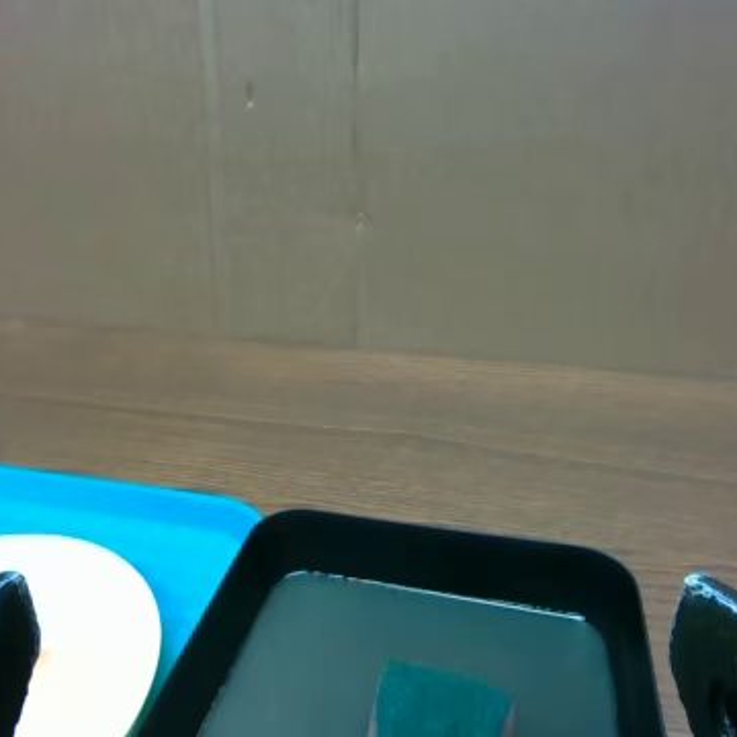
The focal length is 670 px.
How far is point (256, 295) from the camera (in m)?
0.67
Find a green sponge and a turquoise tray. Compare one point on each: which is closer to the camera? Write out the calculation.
Green sponge: at (430, 703), depth: about 26.0 cm
Turquoise tray: at (177, 531), depth: about 40.2 cm
Comparison: 26.0 < 40.2
Closer: green sponge
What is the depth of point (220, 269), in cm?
66.4
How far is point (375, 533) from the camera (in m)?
0.34
